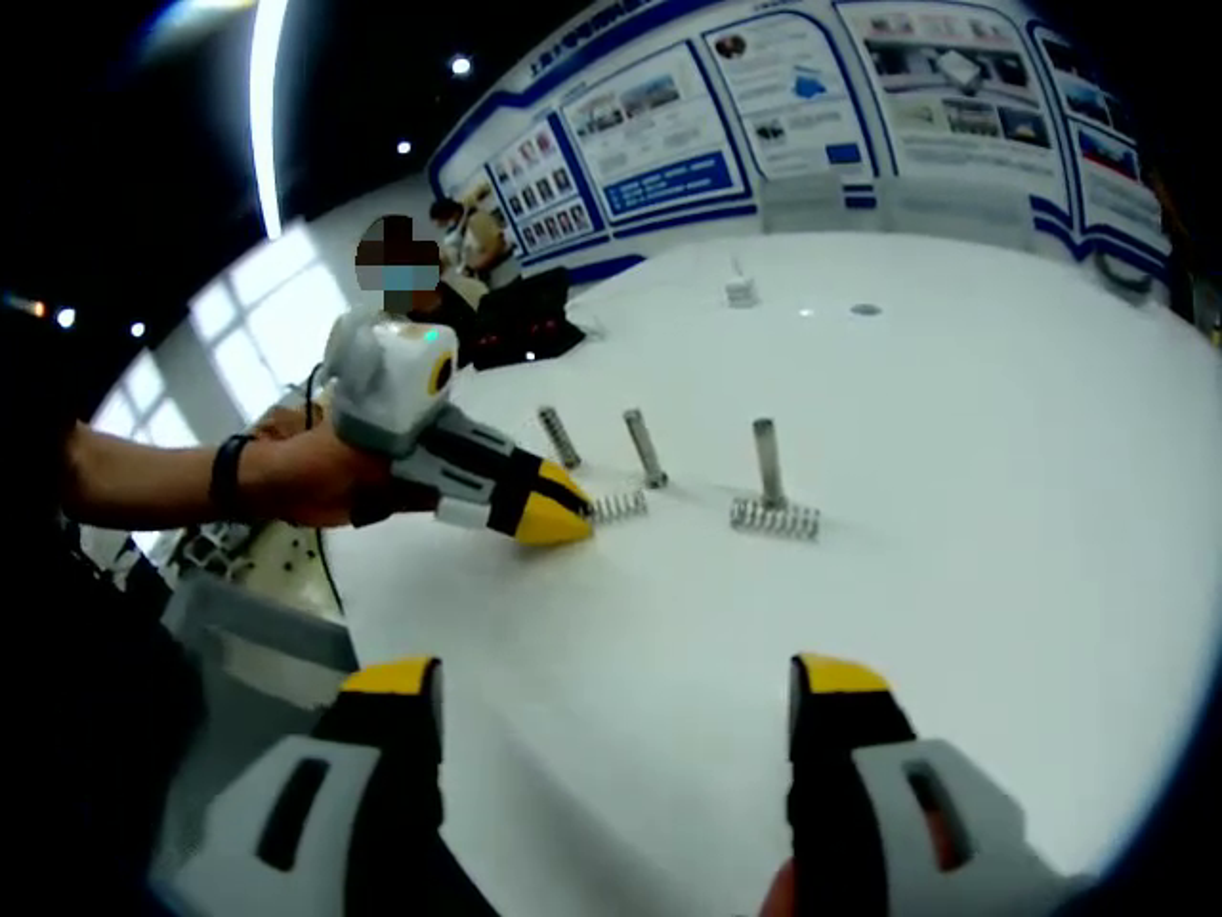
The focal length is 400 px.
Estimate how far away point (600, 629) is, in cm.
20.3
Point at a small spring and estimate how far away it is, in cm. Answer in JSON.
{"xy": [613, 507], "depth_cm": 27.7}
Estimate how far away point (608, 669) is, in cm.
18.3
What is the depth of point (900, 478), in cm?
20.2
